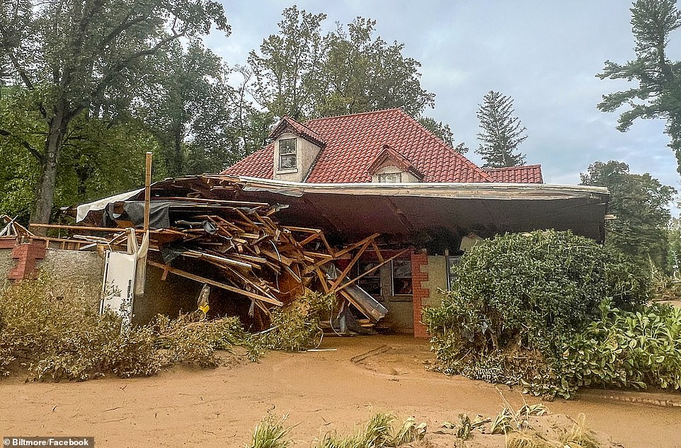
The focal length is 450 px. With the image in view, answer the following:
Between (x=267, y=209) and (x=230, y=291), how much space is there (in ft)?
6.26

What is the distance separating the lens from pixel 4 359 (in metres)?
5.07

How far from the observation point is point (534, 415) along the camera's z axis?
13.3 feet

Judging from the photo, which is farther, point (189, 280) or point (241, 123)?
point (241, 123)

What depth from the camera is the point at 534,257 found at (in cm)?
563

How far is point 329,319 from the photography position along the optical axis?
1034 centimetres

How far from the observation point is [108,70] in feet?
58.5

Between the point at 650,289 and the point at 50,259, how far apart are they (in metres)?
8.41

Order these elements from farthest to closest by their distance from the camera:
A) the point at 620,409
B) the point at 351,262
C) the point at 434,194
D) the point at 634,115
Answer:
the point at 634,115
the point at 351,262
the point at 434,194
the point at 620,409

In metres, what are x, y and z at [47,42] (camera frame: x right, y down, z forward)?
(-10.93, -6.75, 16.86)

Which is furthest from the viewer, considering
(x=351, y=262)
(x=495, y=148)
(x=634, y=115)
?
(x=495, y=148)

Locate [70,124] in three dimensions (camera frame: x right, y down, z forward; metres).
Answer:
(-11.85, -4.35, 19.86)

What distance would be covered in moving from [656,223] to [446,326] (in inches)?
1111

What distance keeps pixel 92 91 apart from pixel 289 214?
12013mm

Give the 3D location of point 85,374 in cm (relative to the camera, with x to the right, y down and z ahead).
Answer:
(-287, 170, 509)

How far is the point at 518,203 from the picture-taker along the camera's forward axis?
313 inches

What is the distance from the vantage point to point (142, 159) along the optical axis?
21109 millimetres

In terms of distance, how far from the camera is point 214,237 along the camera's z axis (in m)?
8.41

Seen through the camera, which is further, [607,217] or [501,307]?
[607,217]

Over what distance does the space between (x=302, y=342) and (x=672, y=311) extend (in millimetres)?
5170

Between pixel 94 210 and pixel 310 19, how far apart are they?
22.7m

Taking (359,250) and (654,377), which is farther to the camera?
(359,250)

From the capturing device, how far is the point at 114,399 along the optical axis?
4.39 m
